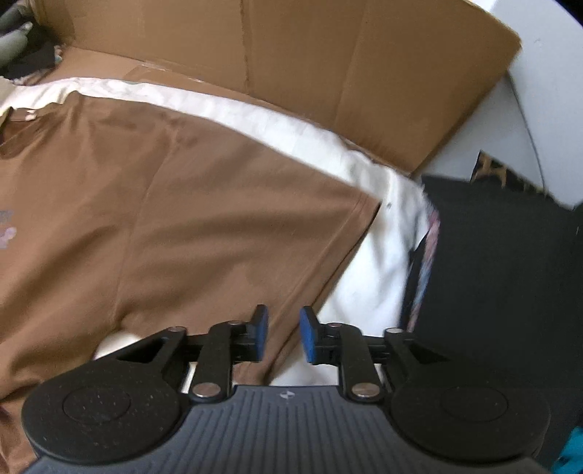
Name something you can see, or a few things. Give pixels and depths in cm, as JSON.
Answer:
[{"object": "white sheet", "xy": [368, 255], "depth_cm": 22.3}]

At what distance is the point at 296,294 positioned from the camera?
0.679 ft

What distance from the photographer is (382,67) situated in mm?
198

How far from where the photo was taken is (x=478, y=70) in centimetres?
14.8

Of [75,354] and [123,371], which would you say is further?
[75,354]

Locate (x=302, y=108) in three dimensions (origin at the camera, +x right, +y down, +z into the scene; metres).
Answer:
(0.016, -0.160, 0.287)

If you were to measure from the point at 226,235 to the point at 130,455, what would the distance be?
0.188 m

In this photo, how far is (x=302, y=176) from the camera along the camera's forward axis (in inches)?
9.40

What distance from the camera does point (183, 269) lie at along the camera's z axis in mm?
195

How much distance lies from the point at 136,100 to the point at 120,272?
23.1 cm

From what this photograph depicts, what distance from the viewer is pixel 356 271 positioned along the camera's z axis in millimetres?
219

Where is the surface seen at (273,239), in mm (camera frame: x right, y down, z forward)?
(-12, -6, 219)

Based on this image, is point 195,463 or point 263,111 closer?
point 195,463

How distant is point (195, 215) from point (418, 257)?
0.631 ft

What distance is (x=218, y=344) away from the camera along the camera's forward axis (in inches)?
3.12

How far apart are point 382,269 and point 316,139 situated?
0.465 feet

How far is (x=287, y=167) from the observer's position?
24.1 centimetres

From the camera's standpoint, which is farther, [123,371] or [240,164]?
[240,164]
